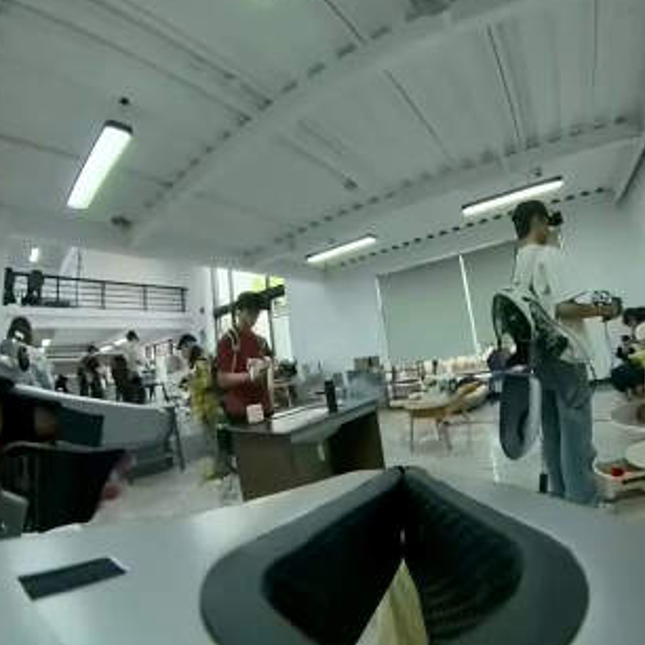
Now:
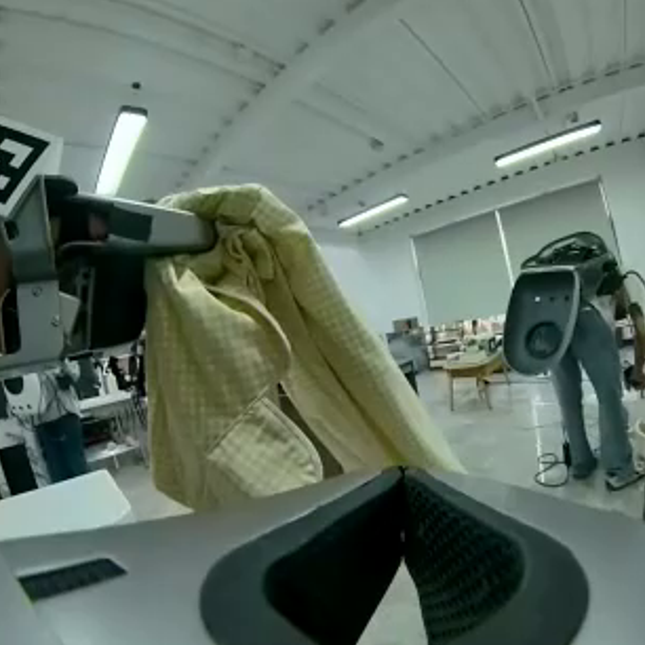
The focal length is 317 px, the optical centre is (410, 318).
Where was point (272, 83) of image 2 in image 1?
[257, 117]
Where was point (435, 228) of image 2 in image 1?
[400, 269]
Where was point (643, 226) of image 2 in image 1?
[599, 274]
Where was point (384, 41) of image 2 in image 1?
[368, 88]
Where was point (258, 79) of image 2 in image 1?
[244, 111]
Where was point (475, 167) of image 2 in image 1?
[442, 213]
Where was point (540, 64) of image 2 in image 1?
[511, 121]
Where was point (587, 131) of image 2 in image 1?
[549, 185]
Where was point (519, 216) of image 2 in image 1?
[481, 261]
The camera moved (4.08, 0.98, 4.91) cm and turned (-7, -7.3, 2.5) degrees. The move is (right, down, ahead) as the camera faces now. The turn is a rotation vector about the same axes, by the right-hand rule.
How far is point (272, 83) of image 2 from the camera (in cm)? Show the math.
Same point in image 1: (257, 117)
Lens distortion: too large to triangulate
Depth by eye ≈ 180.5 cm
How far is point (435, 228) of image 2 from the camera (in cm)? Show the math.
Same point in image 1: (400, 269)
Lens distortion: small
Corrected for the turn = (400, 269) rotated by (7, 7.3, -2.5) degrees = (438, 228)
Shift in x = 438 − 435 = 3 px, too small to triangulate
Depth by eye ≈ 471.4 cm
